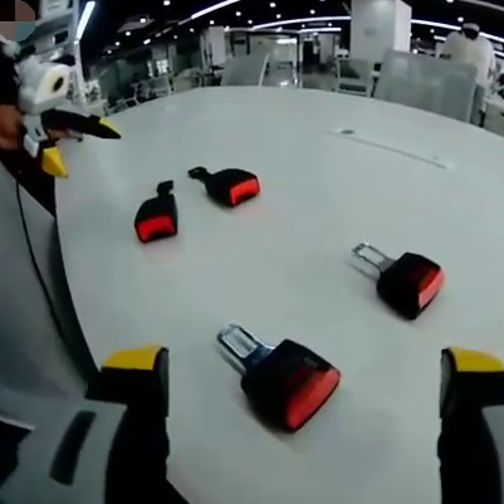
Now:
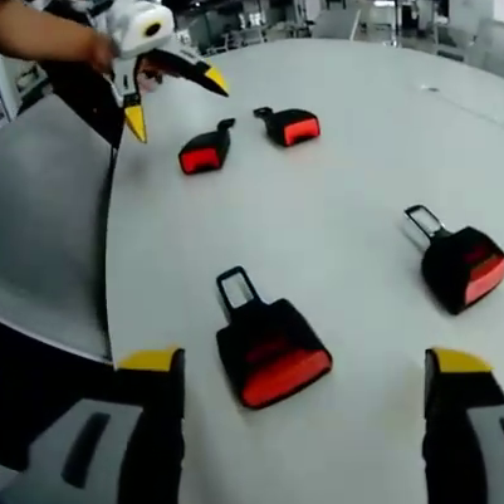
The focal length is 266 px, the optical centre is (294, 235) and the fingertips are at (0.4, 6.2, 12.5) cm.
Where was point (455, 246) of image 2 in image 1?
[401, 270]
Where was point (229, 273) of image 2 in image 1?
[226, 330]
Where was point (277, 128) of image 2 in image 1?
[219, 189]
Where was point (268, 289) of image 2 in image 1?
[262, 336]
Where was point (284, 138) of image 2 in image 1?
[230, 199]
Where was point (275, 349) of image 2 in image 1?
[300, 375]
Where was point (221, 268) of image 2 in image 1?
[216, 329]
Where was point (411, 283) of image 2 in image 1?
[372, 305]
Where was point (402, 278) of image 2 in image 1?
[364, 303]
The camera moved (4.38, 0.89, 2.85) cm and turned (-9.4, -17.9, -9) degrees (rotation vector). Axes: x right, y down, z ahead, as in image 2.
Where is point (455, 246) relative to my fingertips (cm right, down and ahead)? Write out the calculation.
Same point in image 1: (401, 270)
Lens distortion: too large to triangulate
Estimated depth: about 14.1 cm
Right of the camera: about 9.9 cm
Down from the camera: about 0.7 cm
From the fingertips = (right, down, depth) - fingertips = (9.9, 0.7, 14.1) - (0.4, 6.2, 12.5) = (9.5, -5.5, 1.6) cm
Between the fingers? no
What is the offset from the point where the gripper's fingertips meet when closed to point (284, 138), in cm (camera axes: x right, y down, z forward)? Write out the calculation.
Same point in image 1: (230, 199)
Lens distortion: small
Without the rotation = (230, 199) rotated by (9.4, 17.9, 9) degrees = (323, 151)
Shift in x = 323 - 284 = 39 px
Pixels from centre = 323 - 294 = 29 px
Depth = (focal length * move right - pixels from centre * move ahead) / shift = (266 * 4.38 - 29 * 2.85) / 39 = (1165.08 - 82.65) / 39 = 1082.43 / 39 = 27.8 cm
Right of the camera: about -1.0 cm
Down from the camera: about -10.6 cm
From the fingertips = (right, down, depth) - fingertips = (-1.0, -10.6, 27.8) - (0.4, 6.2, 12.5) = (-1.4, -16.8, 15.3) cm
Between the fingers? no
